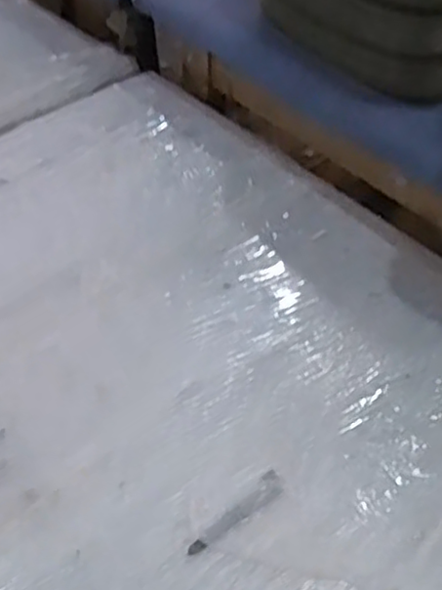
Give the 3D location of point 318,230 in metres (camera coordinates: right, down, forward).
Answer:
(0.158, -0.095, 1.162)

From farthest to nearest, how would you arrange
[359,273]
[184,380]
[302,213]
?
[302,213] > [359,273] > [184,380]

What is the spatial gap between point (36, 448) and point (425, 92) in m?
0.83

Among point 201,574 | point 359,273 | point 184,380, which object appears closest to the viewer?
point 201,574

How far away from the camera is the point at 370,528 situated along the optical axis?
76.1cm

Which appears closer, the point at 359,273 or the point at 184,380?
the point at 184,380

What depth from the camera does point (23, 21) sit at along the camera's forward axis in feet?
5.61

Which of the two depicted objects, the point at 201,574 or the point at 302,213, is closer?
the point at 201,574

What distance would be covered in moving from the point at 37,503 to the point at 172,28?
1.26 meters

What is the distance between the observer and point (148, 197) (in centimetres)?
120.4

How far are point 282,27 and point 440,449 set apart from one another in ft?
2.71

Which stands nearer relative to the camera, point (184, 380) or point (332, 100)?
point (184, 380)

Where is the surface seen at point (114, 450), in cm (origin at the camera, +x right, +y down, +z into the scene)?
(-14.2, 20.8, 83.7)

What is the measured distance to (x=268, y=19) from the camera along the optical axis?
4.383ft

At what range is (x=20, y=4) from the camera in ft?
5.79

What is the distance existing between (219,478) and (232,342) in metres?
0.24

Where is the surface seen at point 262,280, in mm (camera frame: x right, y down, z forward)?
(65, -14, 1091)

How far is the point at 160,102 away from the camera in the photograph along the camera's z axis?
1451mm

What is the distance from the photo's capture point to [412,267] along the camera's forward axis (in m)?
1.10

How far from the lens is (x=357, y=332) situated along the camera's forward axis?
1002mm

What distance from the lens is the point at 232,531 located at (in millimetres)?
755

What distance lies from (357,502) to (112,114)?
3.119ft

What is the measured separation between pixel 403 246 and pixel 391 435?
375 millimetres
